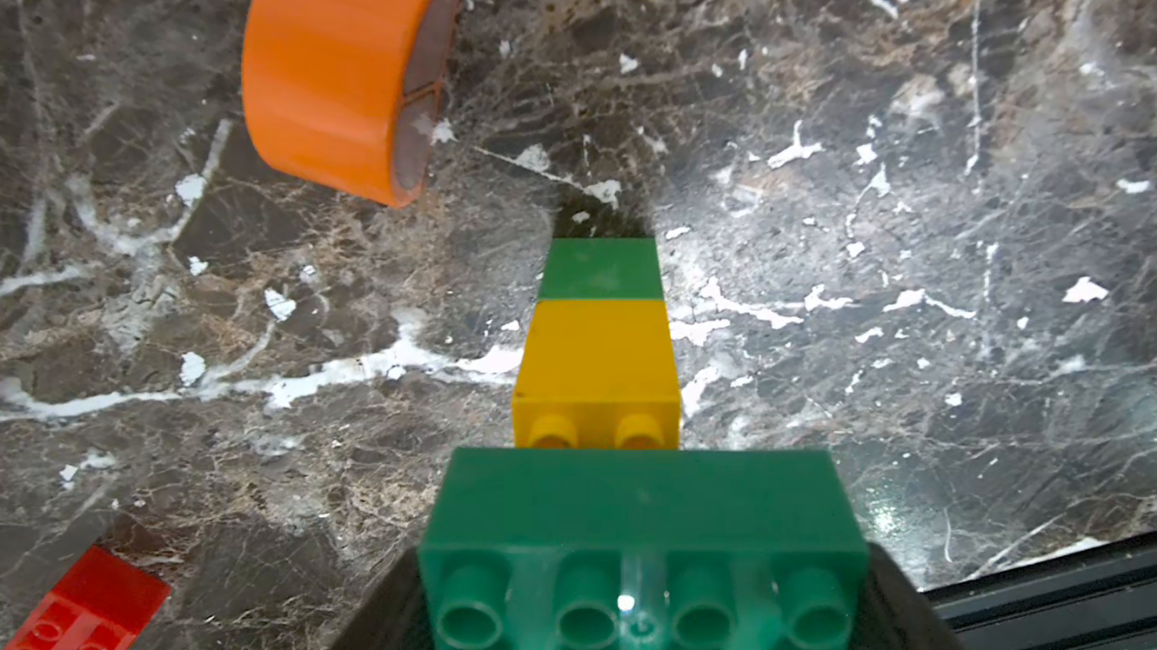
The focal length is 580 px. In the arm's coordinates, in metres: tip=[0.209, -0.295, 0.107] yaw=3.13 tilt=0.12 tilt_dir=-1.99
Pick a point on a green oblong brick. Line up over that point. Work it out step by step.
Green oblong brick: pixel (593, 268)
Spot straight below the gripper: (636, 580)
Offset right in the image: about -0.007 m
Offset up in the image: about 0.021 m
Image right, in the arm's axes = (cos(yaw), sin(yaw)) = (cos(3.13), sin(3.13)) = (-1.000, 0.012)
Image up, in the arm's axes = (-sin(yaw), cos(yaw)) = (-0.012, -1.000)
Move = offset right * image right + offset up * image up = -0.007 * (-1.000, 0.012) + 0.021 * (-0.012, -1.000) = (0.007, -0.021) m
Target = tip + move = (0.209, -0.295) + (0.007, -0.021) = (0.216, -0.316) m
Distance to move = sqrt(0.007^2 + (-0.021)^2) = 0.022 m
Lined up before moving (within 0.02 m)? 0.022 >= 0.02, so no
